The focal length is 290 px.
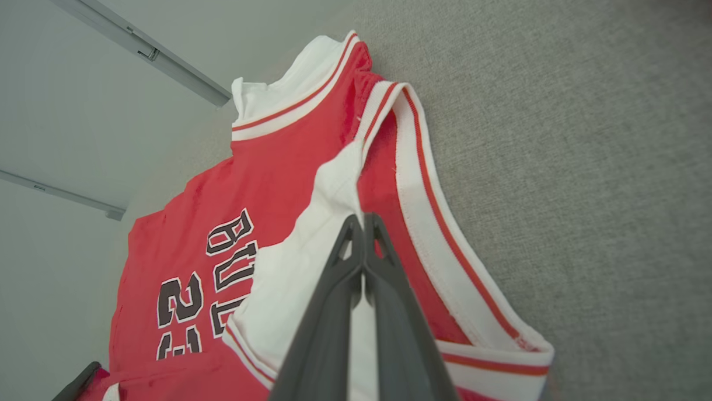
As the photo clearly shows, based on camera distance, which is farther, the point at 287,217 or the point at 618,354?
the point at 287,217

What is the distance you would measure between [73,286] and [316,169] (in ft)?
5.527

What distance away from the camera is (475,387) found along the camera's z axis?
0.339ft

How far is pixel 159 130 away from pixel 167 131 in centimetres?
2.1

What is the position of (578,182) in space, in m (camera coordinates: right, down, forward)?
(0.085, -0.007, 0.110)

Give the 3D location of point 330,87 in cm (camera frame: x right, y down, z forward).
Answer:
(-1.9, -8.2, 20.9)

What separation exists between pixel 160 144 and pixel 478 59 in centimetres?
103.1

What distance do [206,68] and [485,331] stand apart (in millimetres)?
793

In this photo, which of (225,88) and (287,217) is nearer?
(287,217)

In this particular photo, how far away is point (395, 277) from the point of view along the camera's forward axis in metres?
0.075

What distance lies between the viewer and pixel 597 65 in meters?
0.117

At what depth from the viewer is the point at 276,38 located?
611 millimetres

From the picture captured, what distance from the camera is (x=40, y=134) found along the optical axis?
822 millimetres

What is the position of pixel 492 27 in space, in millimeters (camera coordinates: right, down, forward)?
(74, -94, 155)

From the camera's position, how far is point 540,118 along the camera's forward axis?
12.5 cm

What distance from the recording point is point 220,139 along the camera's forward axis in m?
0.329

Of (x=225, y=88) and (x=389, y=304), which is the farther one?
(x=225, y=88)

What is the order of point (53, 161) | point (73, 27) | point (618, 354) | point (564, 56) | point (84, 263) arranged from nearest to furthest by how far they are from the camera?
1. point (618, 354)
2. point (564, 56)
3. point (73, 27)
4. point (53, 161)
5. point (84, 263)

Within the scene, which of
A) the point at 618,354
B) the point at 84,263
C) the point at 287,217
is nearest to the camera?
the point at 618,354

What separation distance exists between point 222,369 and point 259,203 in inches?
4.46

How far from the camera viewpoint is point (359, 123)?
0.173 m

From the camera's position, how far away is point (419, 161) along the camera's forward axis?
0.151 metres

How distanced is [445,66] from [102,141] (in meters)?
1.121
